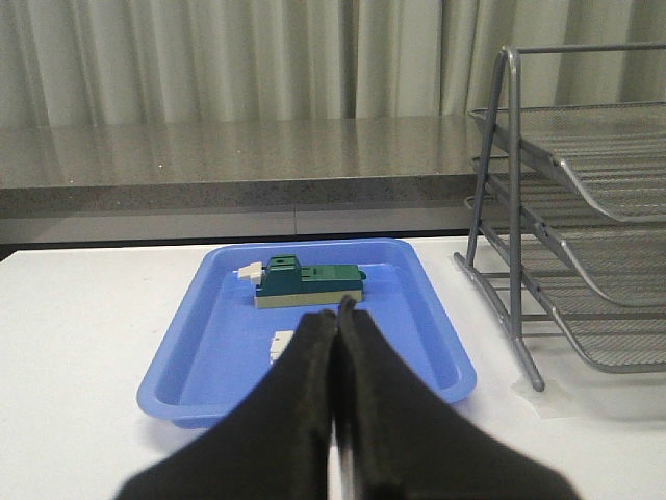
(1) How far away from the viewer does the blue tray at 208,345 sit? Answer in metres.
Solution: 0.497 metres
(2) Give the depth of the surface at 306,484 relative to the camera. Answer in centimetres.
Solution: 6.0 centimetres
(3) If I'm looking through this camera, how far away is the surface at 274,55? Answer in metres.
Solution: 1.138 metres
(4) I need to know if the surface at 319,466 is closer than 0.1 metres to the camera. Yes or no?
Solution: yes
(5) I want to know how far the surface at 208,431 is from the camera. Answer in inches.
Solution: 2.7 inches
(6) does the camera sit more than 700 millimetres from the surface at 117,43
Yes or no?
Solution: yes
